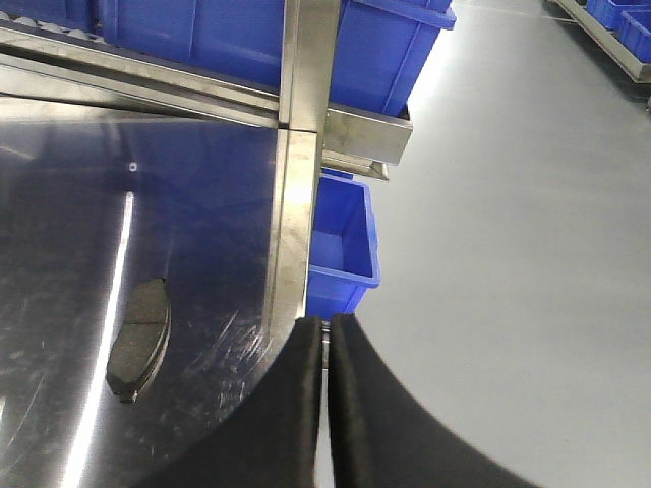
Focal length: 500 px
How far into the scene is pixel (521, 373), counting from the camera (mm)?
About 1388 mm.
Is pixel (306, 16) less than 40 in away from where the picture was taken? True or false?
True
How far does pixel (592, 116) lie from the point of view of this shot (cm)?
Estimated at 267.0 cm.
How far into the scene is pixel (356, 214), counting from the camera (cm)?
That's 131.8 cm.
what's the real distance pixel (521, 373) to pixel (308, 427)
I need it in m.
Roughly 1.469 m in a straight line.
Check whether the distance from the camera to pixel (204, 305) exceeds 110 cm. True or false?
False
